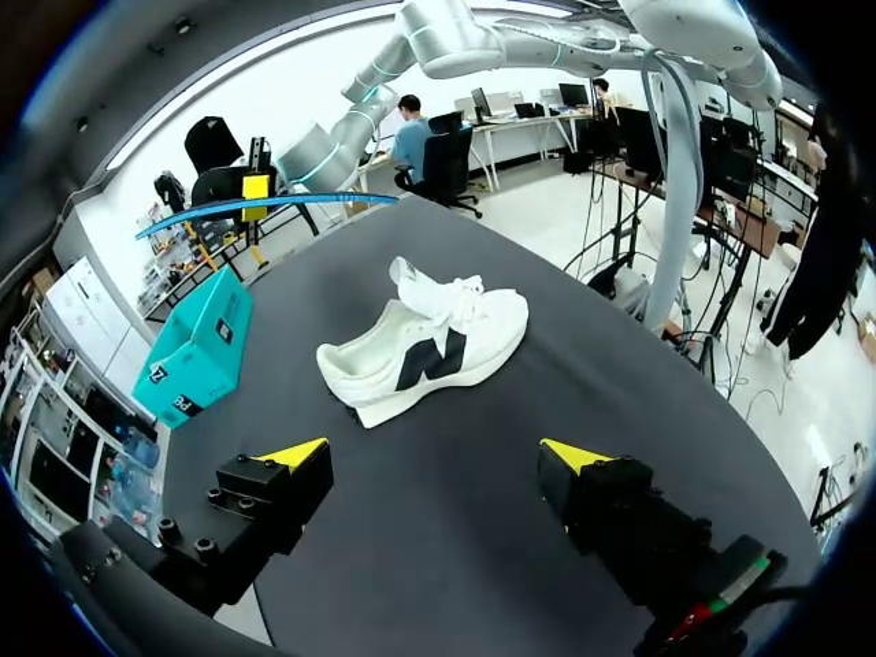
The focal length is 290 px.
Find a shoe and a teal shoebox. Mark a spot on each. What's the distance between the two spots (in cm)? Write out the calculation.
Shoe: pixel (445, 336), depth ≈ 34.8 cm
Teal shoebox: pixel (196, 356), depth ≈ 43.5 cm
Gap across the image ≈ 49.7 cm
Depth gap = 43.5 − 34.8 = 8.7 cm
Total distance = √(gap across the image² + depth gap²) = √(49.7² + 8.7²) = 50.5 cm
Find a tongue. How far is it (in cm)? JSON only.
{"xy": [420, 293], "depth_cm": 31.9}
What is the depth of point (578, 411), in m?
0.307
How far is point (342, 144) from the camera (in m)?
0.431
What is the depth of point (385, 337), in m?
0.374
